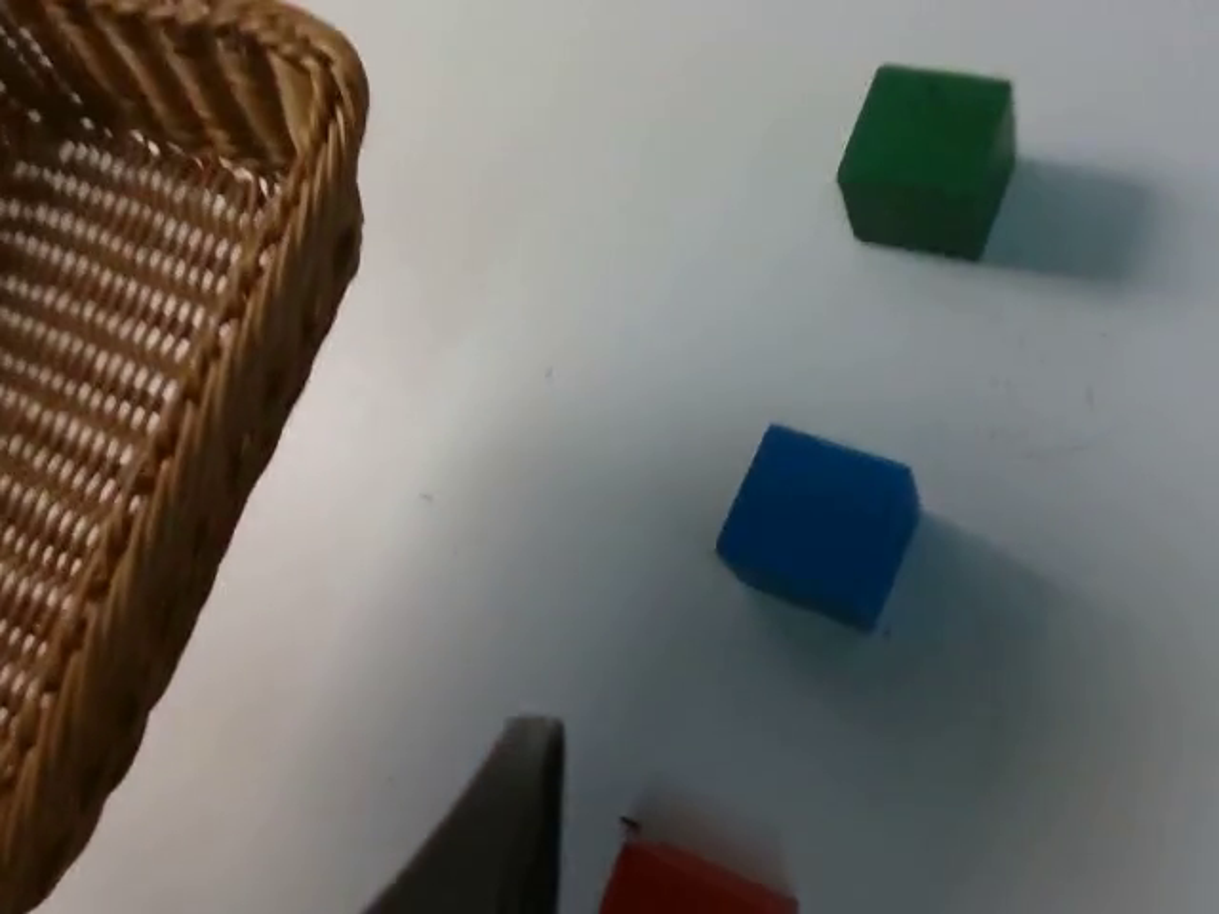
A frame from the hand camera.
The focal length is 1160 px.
Would it be wrong to deny that the green cube at pixel column 928, row 160 is to the right of the red cube at pixel column 658, row 876, from the camera's perspective?
Yes

For a grab at the centre of this view, which way should the robot correct to get the woven wicker basket at pixel column 179, row 134, right or left?
Left

From the camera's view, would pushing the green cube at pixel column 928, row 160 on its right side make it slide toward the red cube at pixel column 658, row 876?
Yes

Should someone behind the camera, looking the same way, grab the blue cube at pixel column 823, row 518 with their right or left hand if they want to reach across their body?
Left

